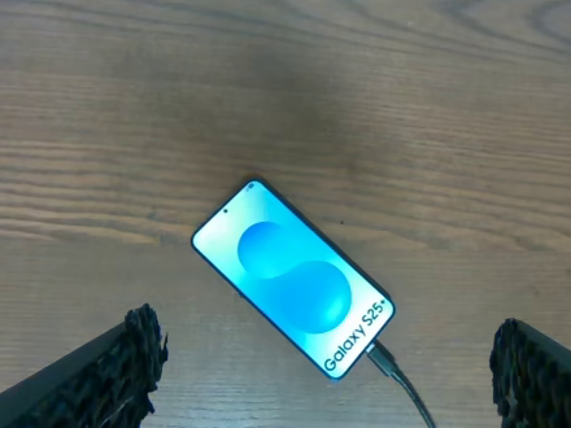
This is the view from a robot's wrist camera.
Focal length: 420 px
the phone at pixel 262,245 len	0.155 m
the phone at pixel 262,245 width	0.075 m
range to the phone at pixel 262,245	0.330 m
